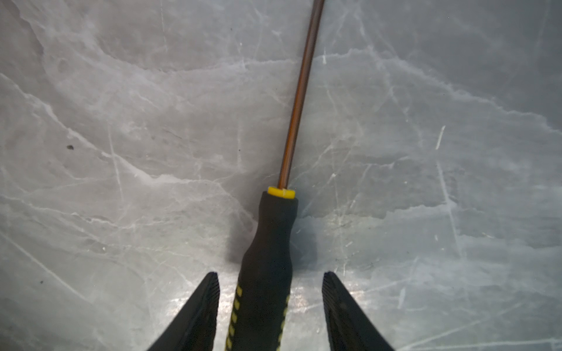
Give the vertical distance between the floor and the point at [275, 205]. 1.7 cm
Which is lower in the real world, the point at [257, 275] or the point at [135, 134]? the point at [135, 134]
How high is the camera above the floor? 10.5 cm
